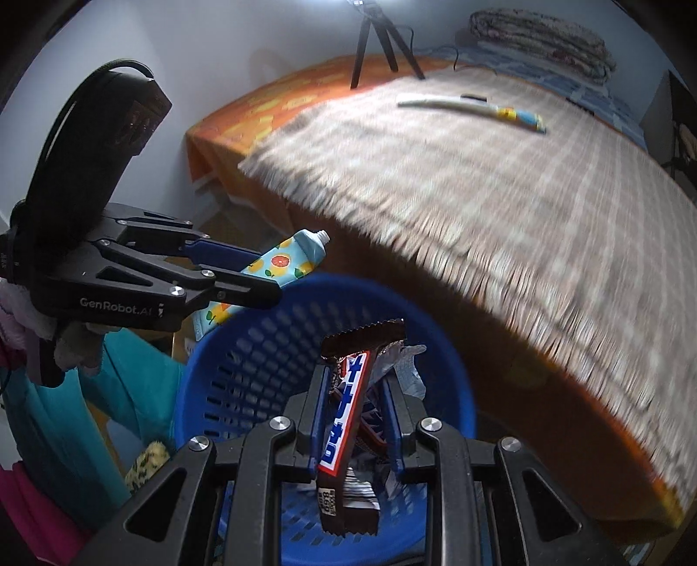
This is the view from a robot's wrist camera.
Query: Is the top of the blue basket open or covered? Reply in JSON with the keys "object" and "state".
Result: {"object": "blue basket", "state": "open"}
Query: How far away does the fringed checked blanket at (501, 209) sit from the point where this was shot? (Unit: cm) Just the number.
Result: 17.4
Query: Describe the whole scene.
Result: Black grippers are at work beside a bed, with one holding a brown wrapper over a blue basket and another holding a light blue tube with a fruit pattern. The bed is covered with a fringed checked blanket, and a long pale tube-like item lies on it. A black tripod and a folded, patterned bundle are further back.
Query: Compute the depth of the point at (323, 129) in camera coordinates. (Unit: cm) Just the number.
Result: 27.4
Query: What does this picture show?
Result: Two black grippers hold a brown wrapper and a fruit-patterned tube at a blue basket next to a bed.
